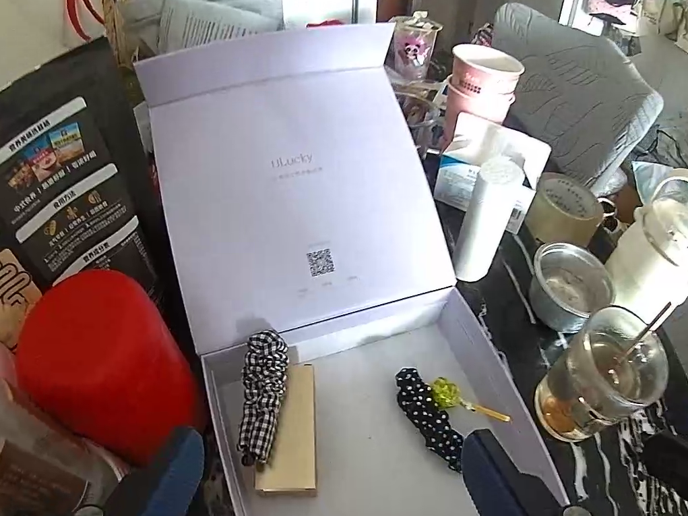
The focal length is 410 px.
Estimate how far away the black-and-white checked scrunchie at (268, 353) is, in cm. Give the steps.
Real span: about 9.6 cm
Edges: (256, 462), (269, 329)
Apparent span = sqrt((269 - 256)^2 + (462 - 329)^2) = 134 px
Distance = focal length * real span / apparent span = 410 * 9.6 / 134 = 29.4 cm
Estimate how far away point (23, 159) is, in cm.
19.8
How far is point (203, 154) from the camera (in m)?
0.313
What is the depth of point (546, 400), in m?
0.318
